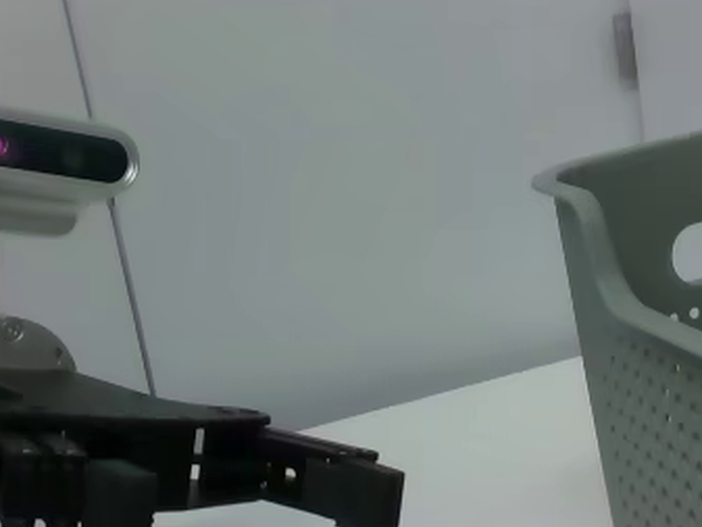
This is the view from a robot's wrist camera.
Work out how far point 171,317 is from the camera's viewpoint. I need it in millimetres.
864 mm
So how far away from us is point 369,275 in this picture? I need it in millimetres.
882 mm
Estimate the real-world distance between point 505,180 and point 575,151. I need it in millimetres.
53 mm
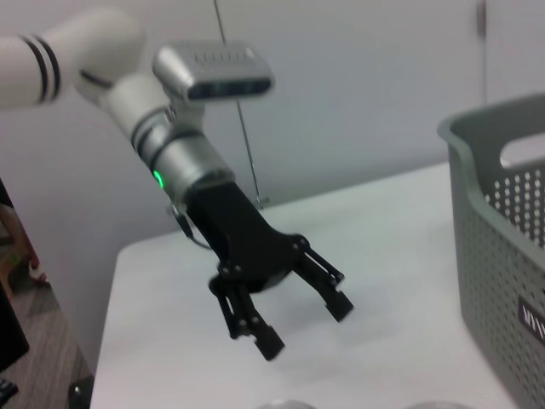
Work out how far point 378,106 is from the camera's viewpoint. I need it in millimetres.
796 mm
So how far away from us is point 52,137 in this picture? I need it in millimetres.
769 mm
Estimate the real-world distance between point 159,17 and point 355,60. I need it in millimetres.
284 mm
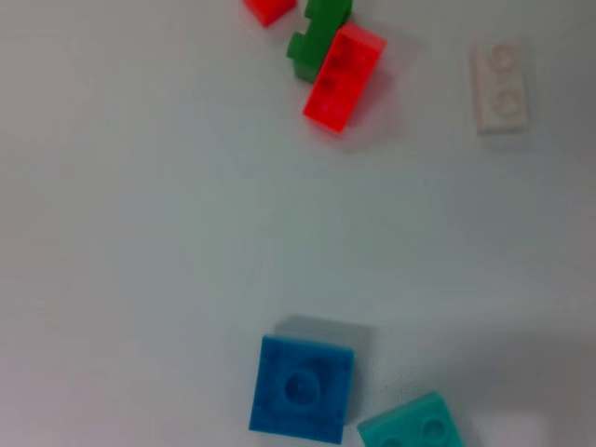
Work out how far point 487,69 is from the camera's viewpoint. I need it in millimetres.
208 mm
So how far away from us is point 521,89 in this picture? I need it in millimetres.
206 mm
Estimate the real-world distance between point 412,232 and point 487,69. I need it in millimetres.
66 mm
